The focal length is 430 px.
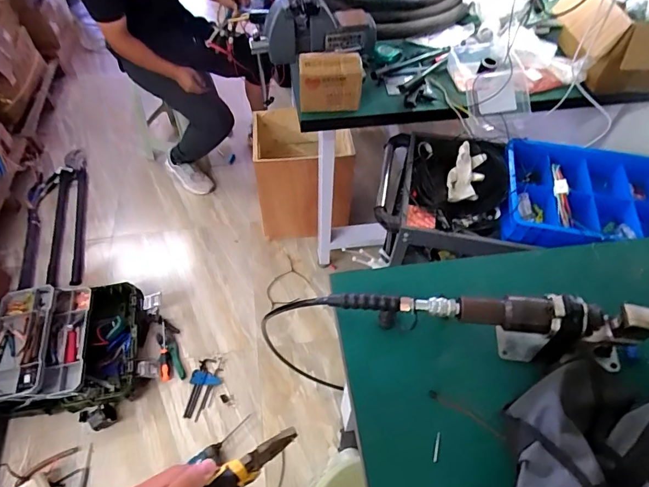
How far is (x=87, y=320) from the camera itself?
1.495 m

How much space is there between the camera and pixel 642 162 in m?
1.088

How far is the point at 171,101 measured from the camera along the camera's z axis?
1.640 metres

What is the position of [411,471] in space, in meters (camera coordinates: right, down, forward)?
(0.125, 0.327, 0.608)

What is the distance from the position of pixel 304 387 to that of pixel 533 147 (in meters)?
1.040

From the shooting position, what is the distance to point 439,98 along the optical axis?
114.0 cm

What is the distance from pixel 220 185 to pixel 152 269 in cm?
49.9

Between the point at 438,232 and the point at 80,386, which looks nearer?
the point at 438,232

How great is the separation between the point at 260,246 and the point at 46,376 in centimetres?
89.0

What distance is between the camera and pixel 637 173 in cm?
110.2

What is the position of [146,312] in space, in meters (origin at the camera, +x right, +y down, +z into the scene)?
(-0.666, 0.256, 1.578)

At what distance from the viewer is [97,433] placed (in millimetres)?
1382

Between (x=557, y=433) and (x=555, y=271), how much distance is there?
32.9cm

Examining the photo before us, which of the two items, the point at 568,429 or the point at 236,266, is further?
the point at 236,266

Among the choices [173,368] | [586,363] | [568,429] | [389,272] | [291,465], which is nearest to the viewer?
[568,429]

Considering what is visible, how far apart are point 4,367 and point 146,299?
46.5 centimetres

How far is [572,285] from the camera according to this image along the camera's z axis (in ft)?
2.575

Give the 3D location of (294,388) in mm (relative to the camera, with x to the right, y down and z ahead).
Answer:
(-106, 511, 1491)

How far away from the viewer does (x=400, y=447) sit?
2.057 feet

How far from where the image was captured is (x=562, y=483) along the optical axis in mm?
491

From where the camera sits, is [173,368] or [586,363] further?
[173,368]

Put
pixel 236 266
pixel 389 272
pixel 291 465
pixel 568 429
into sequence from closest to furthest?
pixel 568 429, pixel 389 272, pixel 291 465, pixel 236 266

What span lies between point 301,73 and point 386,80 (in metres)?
0.273
